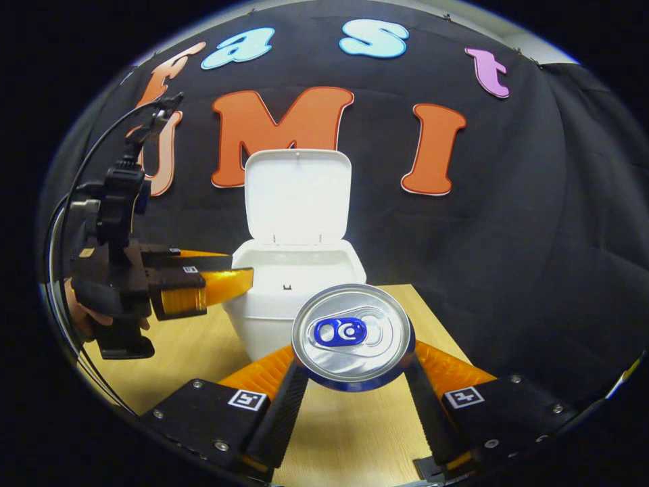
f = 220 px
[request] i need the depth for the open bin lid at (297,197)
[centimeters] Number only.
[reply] 39.0
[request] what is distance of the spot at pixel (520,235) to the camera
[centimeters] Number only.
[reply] 45.5
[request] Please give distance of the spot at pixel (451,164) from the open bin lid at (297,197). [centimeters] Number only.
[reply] 42.9
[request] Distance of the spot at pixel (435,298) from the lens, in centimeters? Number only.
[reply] 70.8
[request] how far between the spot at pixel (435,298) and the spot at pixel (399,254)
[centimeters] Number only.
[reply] 27.1
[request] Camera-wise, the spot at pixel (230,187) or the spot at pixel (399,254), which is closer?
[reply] spot at pixel (230,187)
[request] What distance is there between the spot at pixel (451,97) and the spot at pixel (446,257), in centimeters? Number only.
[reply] 58.2
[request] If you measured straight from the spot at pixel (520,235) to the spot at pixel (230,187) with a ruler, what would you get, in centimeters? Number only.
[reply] 85.9
